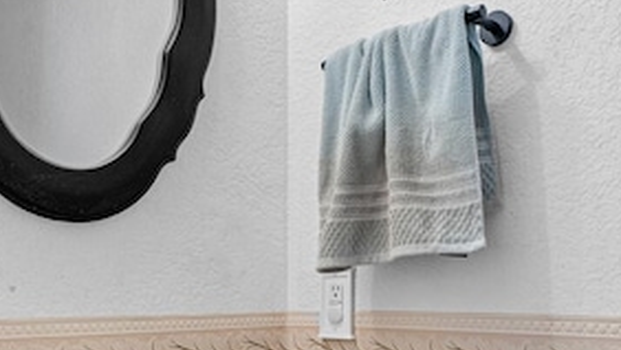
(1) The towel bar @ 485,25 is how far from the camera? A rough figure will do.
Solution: 4 feet
